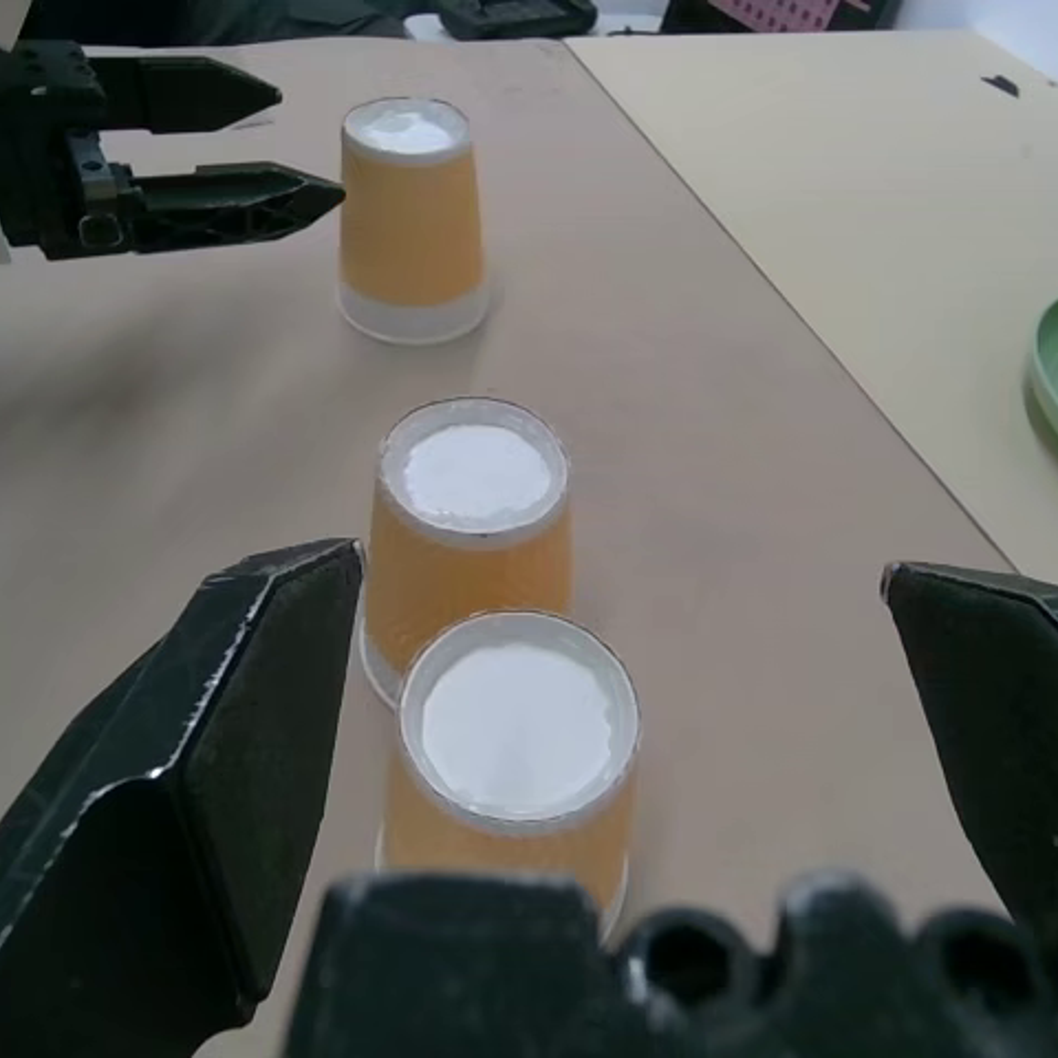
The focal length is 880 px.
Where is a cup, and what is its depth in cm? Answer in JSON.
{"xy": [411, 221], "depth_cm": 36.5}
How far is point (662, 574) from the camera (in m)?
0.325
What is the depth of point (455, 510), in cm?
22.7
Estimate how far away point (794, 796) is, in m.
0.269
